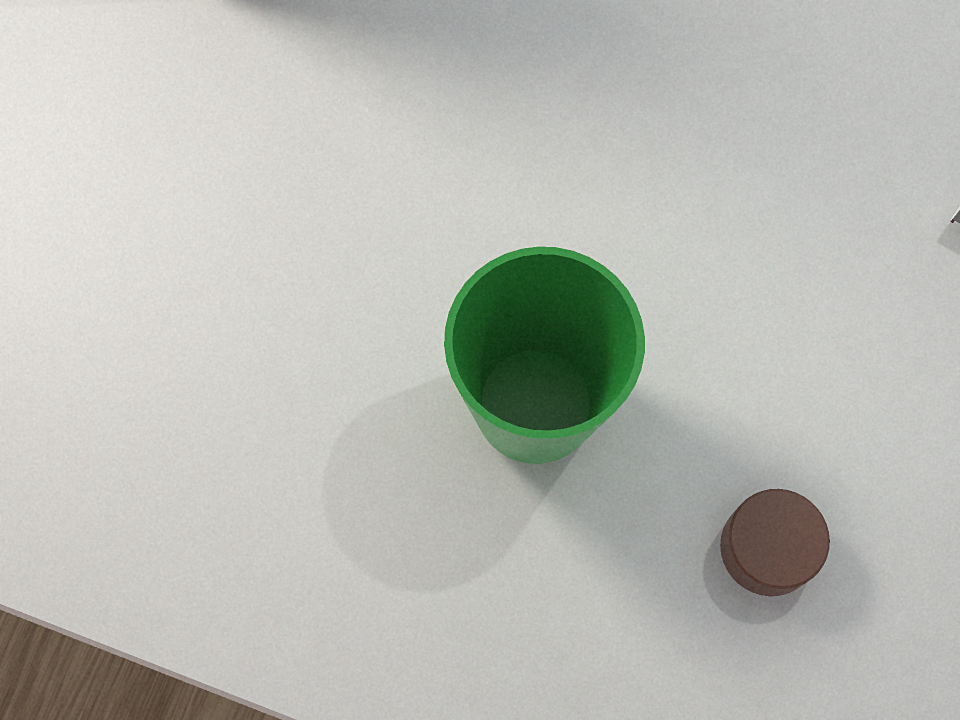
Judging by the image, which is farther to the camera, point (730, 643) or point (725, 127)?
point (725, 127)

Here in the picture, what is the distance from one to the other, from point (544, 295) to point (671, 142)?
0.401ft

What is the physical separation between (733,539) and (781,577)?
2.3 cm

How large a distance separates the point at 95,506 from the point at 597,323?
0.720ft

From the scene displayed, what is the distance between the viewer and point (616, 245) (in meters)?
0.661

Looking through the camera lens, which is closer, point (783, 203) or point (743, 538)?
point (743, 538)

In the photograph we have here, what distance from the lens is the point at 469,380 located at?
599mm

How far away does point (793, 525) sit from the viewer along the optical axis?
1.979 ft

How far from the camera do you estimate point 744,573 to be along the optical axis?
59.9cm

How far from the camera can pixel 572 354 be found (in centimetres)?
63.4

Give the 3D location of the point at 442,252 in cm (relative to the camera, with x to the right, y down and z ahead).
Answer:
(-1.6, -4.6, 66.0)

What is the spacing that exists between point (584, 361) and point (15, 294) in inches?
9.63

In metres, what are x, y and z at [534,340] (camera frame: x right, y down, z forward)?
(0.023, -0.008, 0.635)

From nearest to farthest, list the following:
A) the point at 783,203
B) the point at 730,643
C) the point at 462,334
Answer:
the point at 462,334, the point at 730,643, the point at 783,203

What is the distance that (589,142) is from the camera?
0.675 metres

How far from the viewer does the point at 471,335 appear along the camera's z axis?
1.932 feet

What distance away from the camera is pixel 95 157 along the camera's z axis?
673mm
